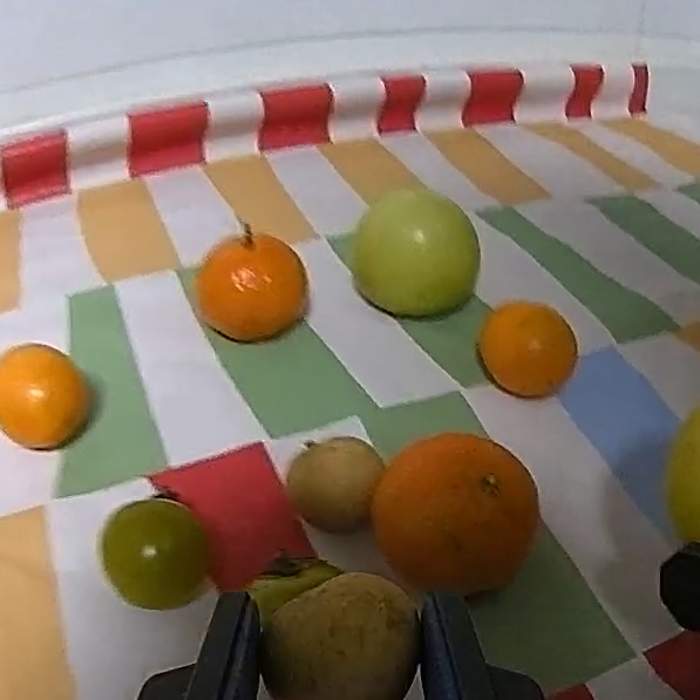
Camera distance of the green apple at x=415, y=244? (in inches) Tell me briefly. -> The estimated depth of the green apple at x=415, y=244 from the camera is 9.9 in.
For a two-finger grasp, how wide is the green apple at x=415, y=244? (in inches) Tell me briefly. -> The physical width of the green apple at x=415, y=244 comes out to 1.8 in.
